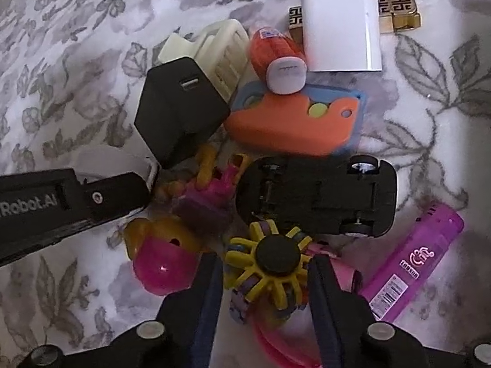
Operator: To widen the gap between the purple lighter and the black toy car, which way in the picture should the purple lighter be slid, left or right?
Robot: right
Operator: If you stuck a marker halfway between the purple lighter and the black toy car, which side of the marker would the purple lighter be on, right or left?
Robot: right
